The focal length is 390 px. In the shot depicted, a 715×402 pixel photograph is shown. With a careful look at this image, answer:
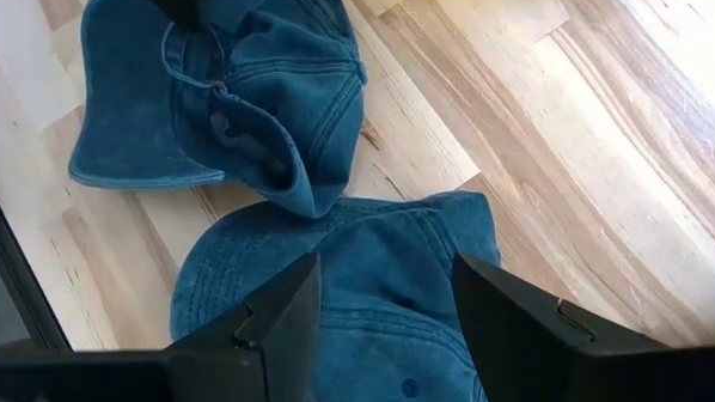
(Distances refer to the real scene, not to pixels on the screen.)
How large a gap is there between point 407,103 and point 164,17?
0.627 feet

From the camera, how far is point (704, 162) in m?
0.272

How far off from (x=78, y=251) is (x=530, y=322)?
1.074ft

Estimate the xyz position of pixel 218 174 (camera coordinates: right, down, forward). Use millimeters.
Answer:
(-84, -16, 232)

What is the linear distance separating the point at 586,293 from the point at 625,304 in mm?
27

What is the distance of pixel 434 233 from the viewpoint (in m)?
0.224

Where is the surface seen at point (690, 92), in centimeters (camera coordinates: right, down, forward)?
(24.2, -7.9, 28.0)

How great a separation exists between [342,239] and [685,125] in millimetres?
261

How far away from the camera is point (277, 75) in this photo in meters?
0.268

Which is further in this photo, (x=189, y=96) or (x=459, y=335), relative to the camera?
(x=189, y=96)

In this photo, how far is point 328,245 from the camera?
0.231m

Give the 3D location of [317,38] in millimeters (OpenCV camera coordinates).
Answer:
(-29, -116, 277)

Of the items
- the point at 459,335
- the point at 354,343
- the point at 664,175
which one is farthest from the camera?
the point at 664,175

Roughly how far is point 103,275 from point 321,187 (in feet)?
0.587

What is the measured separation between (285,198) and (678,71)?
0.299 m

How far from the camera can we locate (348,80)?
268 mm

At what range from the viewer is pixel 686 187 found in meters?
0.270

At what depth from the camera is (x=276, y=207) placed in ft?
0.875

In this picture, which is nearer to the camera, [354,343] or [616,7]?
[354,343]

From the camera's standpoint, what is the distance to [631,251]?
266 millimetres

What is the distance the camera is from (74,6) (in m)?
0.320

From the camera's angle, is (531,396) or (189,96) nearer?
(531,396)

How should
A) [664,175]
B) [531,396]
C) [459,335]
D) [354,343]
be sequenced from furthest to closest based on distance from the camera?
[664,175]
[459,335]
[354,343]
[531,396]
